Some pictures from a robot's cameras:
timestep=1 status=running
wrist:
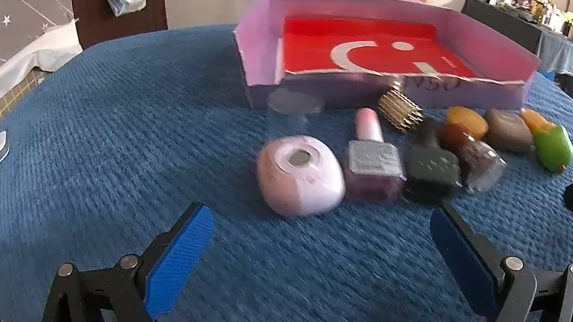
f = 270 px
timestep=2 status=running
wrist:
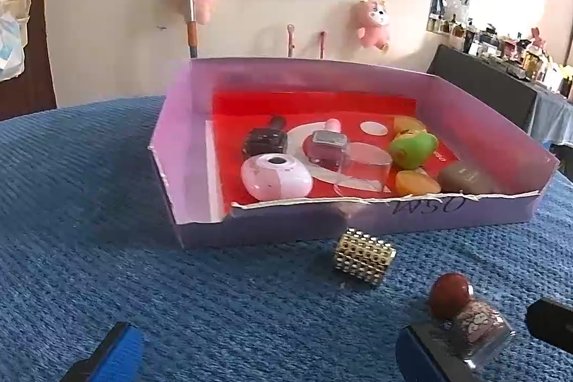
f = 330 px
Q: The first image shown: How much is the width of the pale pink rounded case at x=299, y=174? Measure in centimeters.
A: 4.5 cm.
